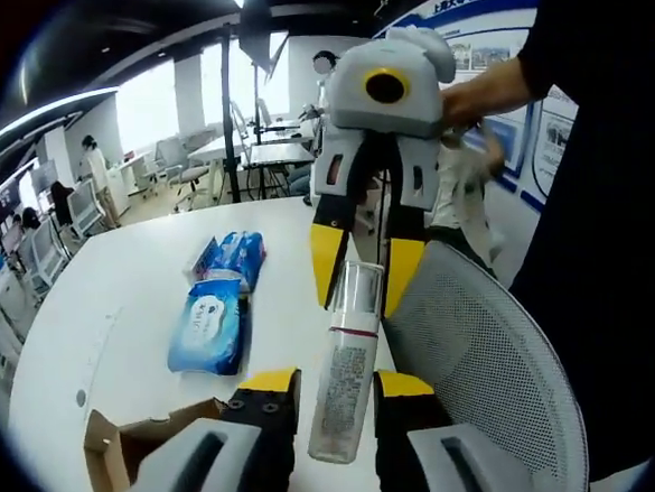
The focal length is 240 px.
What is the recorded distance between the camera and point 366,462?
18.6 cm

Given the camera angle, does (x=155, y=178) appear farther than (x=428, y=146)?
Yes

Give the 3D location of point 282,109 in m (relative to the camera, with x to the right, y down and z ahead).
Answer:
(-0.767, -2.304, 3.449)

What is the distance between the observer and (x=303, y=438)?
21.6 cm

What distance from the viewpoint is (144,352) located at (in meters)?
0.298

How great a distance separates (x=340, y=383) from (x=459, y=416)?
23.7cm

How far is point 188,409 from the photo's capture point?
0.539ft

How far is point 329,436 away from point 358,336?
0.059 metres

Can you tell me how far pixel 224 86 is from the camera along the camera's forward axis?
2.340 ft

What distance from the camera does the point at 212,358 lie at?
26.7 centimetres

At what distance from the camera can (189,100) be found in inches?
116.75

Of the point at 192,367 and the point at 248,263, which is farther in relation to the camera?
the point at 248,263

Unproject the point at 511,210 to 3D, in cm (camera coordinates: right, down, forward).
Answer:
(114.7, -24.8, 114.4)

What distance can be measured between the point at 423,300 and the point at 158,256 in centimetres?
64.6

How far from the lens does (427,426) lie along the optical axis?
0.055m

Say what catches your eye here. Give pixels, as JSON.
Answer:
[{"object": "clear plastic spray bottle", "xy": [344, 368]}, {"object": "bare forearm", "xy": [490, 86]}]

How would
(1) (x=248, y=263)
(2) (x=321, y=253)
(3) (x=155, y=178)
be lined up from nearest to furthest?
(2) (x=321, y=253) → (1) (x=248, y=263) → (3) (x=155, y=178)

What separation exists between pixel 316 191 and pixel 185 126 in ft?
14.560
